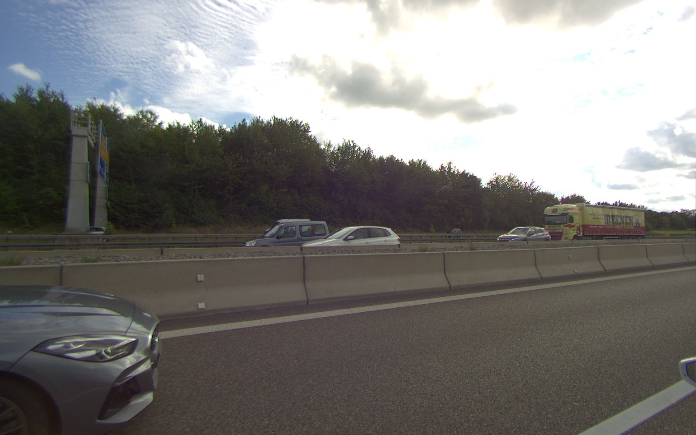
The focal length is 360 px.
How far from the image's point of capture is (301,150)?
53.2 metres

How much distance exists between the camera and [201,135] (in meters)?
45.6

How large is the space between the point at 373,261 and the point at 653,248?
13425mm

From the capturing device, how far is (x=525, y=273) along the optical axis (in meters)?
9.69

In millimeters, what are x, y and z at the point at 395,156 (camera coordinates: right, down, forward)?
(8928, -12213, 71294)

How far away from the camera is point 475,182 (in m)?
72.0

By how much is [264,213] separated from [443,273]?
1703 inches

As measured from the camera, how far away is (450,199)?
6925 centimetres

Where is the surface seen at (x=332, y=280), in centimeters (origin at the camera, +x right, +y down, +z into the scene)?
(-35, 110, 678)

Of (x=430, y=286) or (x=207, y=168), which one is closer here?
(x=430, y=286)

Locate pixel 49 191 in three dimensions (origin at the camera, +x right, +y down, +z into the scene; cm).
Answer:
(-3113, -282, 3688)

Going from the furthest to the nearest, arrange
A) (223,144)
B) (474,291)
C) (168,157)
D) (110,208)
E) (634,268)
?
(223,144) > (168,157) > (110,208) > (634,268) > (474,291)

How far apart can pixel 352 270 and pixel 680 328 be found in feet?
16.7

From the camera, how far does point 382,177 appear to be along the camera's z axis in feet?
207

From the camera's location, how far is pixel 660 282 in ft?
29.9

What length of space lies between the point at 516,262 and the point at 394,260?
4.12 metres

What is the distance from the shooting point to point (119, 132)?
45.0 m

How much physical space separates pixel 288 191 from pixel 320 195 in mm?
4923

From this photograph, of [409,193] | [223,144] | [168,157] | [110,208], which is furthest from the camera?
[409,193]

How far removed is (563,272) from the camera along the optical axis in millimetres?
10428

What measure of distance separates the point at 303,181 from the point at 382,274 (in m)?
54.1

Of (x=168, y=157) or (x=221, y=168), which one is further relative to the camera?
(x=221, y=168)

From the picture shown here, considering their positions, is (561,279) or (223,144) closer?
(561,279)
